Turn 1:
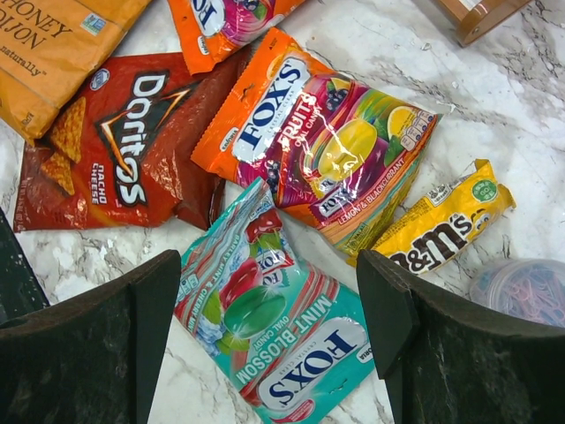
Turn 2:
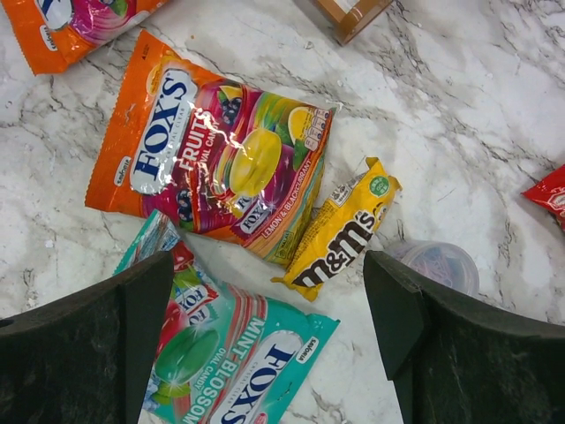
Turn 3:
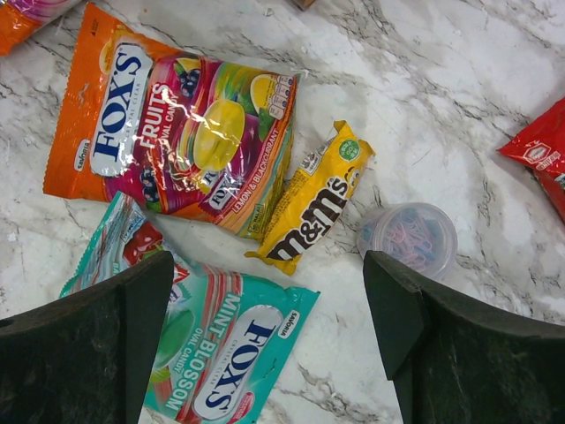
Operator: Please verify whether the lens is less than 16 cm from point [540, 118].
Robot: no
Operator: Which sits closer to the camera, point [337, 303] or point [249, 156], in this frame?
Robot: point [249, 156]
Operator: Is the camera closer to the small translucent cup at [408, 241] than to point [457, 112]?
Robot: yes
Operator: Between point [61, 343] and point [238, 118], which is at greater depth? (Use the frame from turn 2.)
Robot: point [238, 118]
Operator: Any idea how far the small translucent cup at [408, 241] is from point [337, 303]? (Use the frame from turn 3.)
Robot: 7.9 cm
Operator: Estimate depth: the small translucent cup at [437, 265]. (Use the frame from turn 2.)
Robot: 26.3 cm
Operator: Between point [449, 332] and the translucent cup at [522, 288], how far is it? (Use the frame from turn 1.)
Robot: 19.2 cm
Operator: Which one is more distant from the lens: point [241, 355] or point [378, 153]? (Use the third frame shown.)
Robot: point [378, 153]
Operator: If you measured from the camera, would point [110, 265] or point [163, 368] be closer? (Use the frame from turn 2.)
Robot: point [163, 368]
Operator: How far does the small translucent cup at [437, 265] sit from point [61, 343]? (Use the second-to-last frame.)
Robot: 25.1 cm
